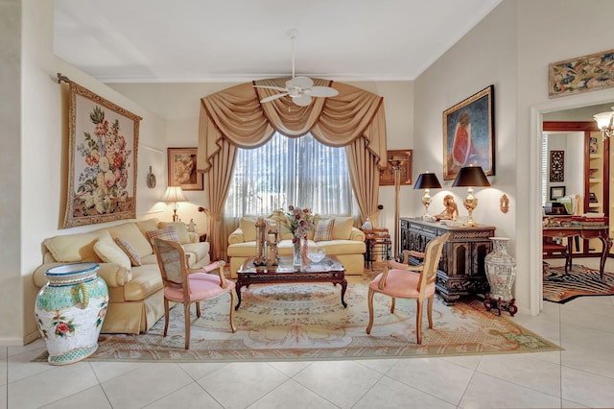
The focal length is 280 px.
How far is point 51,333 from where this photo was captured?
7.51 ft

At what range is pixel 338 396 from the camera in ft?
6.45

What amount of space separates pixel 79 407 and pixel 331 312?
92.8 inches

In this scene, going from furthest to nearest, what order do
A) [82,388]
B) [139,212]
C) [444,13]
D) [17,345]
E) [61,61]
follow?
[139,212] → [444,13] → [61,61] → [17,345] → [82,388]

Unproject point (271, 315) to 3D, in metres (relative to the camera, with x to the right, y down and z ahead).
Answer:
(-0.41, 1.31, 3.31)

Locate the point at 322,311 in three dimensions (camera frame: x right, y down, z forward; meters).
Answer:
(0.19, 1.30, 3.41)

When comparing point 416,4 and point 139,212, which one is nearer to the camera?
point 416,4

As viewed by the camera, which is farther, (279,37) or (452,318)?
(279,37)

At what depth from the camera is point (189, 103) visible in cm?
576

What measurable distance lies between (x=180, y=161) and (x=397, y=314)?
4913mm

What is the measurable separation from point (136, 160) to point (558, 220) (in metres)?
7.08

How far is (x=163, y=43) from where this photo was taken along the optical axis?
4.47 m

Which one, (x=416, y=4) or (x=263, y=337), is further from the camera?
(x=416, y=4)

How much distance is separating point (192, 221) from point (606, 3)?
6380mm

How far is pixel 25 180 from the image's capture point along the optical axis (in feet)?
8.77

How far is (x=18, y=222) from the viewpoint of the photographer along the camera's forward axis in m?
2.63

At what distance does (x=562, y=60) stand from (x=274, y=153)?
14.5 feet

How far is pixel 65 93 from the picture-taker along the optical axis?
318 centimetres

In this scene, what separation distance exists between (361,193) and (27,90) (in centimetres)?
494

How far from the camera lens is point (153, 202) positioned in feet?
17.3

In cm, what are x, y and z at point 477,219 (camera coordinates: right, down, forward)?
(240, 21, 394)

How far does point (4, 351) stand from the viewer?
2.51 m

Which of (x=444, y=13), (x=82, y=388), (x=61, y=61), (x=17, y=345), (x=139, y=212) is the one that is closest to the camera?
(x=82, y=388)
